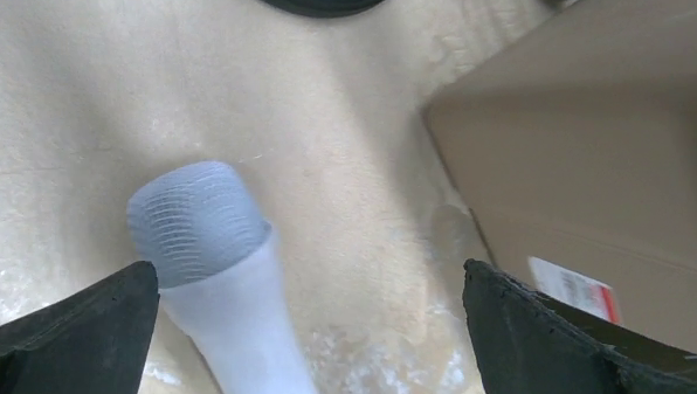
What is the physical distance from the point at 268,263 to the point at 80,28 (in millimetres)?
106

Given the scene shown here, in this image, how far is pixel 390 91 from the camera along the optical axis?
22.7cm

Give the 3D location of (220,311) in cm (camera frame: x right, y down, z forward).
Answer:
(-4.5, 4.1, 17.6)

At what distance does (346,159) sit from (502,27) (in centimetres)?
10.1

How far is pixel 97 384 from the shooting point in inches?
4.01

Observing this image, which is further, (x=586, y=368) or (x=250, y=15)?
(x=250, y=15)

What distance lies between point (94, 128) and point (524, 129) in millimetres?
150

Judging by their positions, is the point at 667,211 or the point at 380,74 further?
the point at 380,74

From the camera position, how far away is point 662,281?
0.516 feet

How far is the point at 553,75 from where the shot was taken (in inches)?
6.51

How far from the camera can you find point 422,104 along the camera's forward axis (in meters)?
0.235

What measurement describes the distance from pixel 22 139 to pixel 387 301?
0.166 m

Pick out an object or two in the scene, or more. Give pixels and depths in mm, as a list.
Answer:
- white microphone (211, 263): 170 mm

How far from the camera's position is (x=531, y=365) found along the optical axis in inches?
4.15

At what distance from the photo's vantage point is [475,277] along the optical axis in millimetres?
143

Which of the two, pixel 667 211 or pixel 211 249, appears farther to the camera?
pixel 211 249

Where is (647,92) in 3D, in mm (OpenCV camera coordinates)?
(72, -25, 129)

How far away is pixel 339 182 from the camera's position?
8.79 inches
